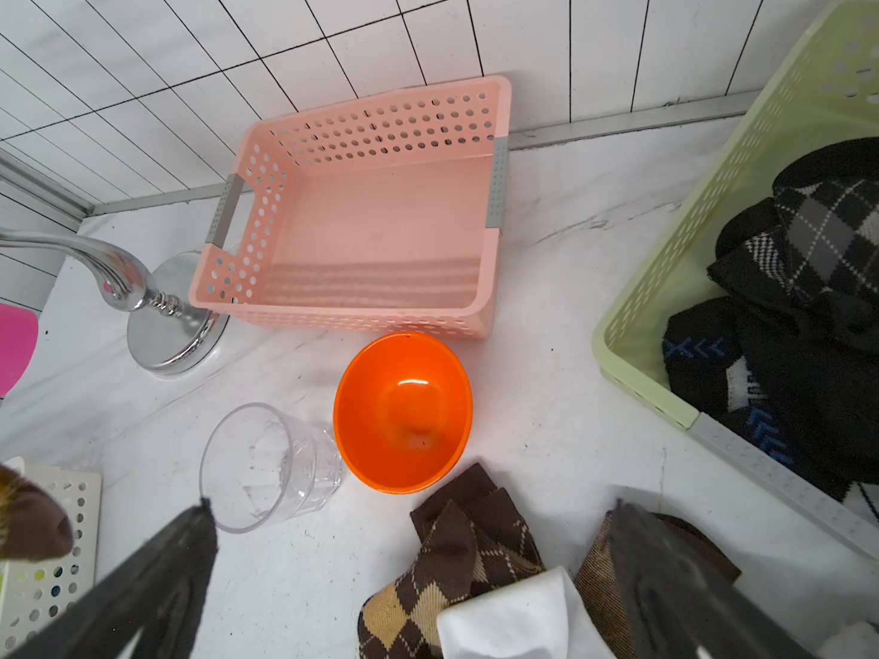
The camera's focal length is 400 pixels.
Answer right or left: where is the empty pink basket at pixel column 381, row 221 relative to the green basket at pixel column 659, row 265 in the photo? left
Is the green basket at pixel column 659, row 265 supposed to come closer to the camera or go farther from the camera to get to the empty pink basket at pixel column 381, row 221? farther
